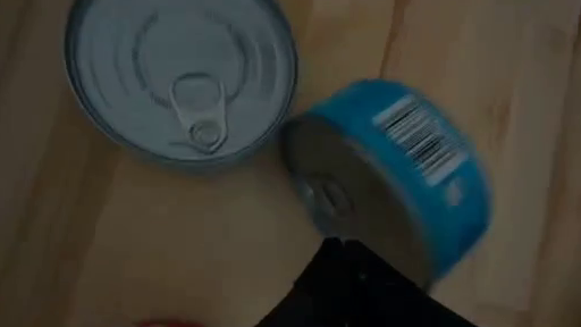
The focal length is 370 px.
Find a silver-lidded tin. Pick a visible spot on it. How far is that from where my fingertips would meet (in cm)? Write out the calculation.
Where the fingertips would meet: pixel (350, 259), depth: about 11.0 cm
Silver-lidded tin: pixel (180, 55), depth: about 14.0 cm
Forward = object depth - fingertip depth = 14.0 - 11.0 = 3.0 cm
Right of the fingertips: about -6.2 cm
Down from the fingertips: about -7.3 cm
Total distance = sqrt(forward^2 + right^2 + down^2) = sqrt(3.0^2 + (-6.2)^2 + (-7.3)^2) = 10.0 cm
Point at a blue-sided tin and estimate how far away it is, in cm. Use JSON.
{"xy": [382, 162], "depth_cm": 11.1}
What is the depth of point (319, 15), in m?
0.194
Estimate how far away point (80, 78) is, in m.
0.130
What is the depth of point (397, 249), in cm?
12.7
